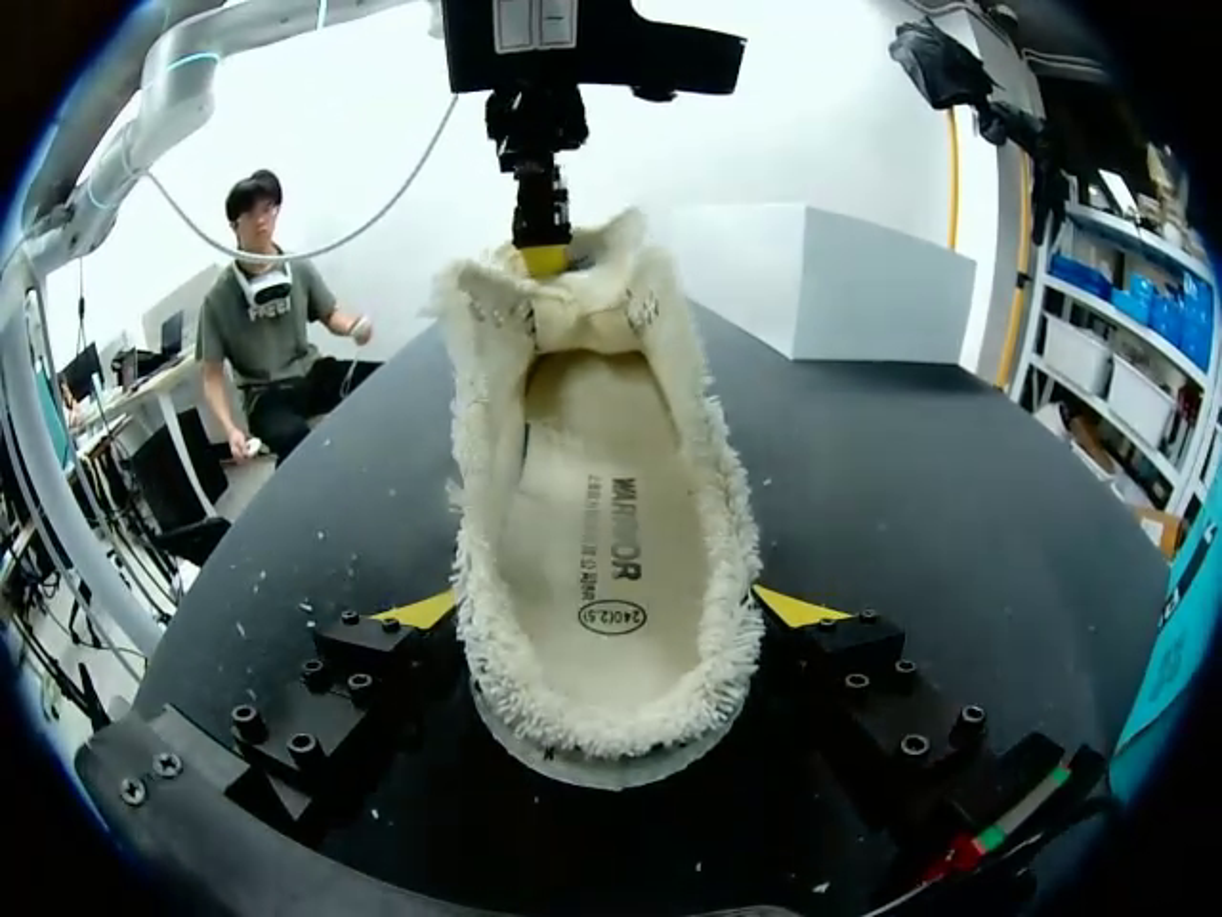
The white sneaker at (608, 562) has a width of 72 millimetres.
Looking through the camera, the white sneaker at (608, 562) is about 114 millimetres away.
